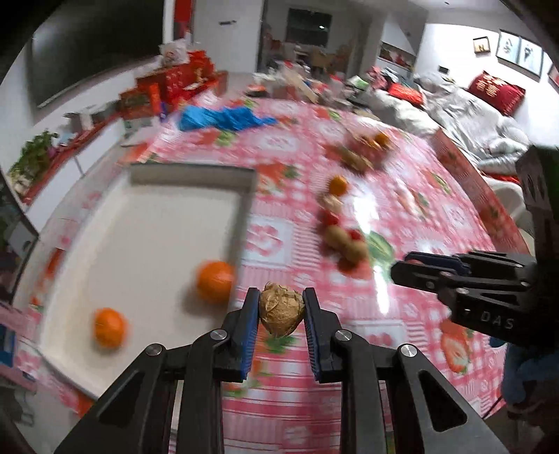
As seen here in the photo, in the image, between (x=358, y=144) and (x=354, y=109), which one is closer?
(x=358, y=144)

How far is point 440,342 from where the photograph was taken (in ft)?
0.587

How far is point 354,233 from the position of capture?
24.2 centimetres

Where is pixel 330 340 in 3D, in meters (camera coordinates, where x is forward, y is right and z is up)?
(0.076, 0.019, -0.039)

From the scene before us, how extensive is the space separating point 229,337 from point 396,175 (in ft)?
1.429

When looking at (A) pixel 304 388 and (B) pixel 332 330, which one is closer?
(B) pixel 332 330

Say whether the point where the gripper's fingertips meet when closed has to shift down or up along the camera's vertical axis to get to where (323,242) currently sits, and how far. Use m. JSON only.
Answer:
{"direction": "up", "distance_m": 0.030}

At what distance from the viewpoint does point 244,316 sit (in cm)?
8.8

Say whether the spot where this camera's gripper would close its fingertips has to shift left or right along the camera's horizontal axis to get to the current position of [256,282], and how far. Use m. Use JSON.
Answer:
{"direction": "left", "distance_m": 0.025}

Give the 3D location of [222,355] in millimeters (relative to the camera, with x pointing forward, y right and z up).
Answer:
(68, -22, -42)

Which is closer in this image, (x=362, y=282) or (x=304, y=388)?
(x=304, y=388)

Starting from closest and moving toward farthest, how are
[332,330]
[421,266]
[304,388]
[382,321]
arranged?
[332,330] → [421,266] → [304,388] → [382,321]

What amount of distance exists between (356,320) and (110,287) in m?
0.262

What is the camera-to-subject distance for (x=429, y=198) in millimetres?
355

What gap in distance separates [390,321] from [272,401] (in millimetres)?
143

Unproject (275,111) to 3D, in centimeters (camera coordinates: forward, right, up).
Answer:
(52.9, -1.8, 35.8)

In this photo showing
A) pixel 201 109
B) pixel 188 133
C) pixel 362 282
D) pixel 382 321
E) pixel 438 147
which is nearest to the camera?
pixel 382 321

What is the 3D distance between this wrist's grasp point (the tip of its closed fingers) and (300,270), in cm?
9.8

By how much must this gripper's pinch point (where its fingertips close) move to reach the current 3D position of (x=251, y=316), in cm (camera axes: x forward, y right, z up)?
(-4.2, -1.3, 0.1)

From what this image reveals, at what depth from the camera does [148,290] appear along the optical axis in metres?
0.183

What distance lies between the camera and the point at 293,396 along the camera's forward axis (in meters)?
0.146

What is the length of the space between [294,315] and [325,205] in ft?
0.648

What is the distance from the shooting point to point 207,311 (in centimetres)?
18.3

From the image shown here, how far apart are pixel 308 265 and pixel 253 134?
1.056 ft

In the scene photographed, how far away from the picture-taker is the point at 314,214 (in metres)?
0.281

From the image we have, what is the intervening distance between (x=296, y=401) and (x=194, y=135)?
1.579 ft

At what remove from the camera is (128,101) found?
1174 millimetres
